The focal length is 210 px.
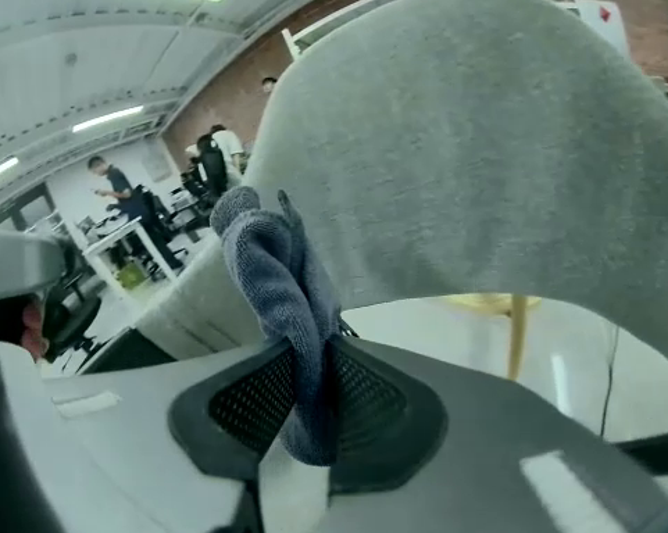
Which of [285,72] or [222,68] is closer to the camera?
[285,72]

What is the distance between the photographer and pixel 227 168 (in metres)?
1.827

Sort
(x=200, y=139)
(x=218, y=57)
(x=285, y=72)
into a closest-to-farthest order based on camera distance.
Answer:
(x=285, y=72) → (x=200, y=139) → (x=218, y=57)

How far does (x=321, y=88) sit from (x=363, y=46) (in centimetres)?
4.7

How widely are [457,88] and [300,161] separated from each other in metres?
0.135

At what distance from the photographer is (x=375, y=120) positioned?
13.4 cm

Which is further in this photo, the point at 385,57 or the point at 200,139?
the point at 200,139

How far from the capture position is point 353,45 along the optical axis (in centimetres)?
10.8

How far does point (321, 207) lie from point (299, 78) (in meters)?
0.119

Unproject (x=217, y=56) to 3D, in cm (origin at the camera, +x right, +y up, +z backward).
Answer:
(-181.0, 328.5, -201.4)

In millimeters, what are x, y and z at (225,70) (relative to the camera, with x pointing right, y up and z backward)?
(-1712, 3124, -2222)

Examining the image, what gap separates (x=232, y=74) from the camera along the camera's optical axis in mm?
2252

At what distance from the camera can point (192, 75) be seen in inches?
91.07

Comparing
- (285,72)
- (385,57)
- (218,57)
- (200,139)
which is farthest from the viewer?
(218,57)

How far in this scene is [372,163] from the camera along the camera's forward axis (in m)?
0.153

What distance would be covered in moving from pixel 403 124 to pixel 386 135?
0.049 feet

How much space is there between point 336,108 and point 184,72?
4.518 m

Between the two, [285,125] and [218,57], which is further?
[218,57]

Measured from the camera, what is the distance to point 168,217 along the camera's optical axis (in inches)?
149.34

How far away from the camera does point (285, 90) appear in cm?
14.3

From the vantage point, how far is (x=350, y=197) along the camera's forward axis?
0.175m

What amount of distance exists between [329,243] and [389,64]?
0.159 m

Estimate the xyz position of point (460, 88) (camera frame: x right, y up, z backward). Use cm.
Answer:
(8.9, 11.6, -10.1)
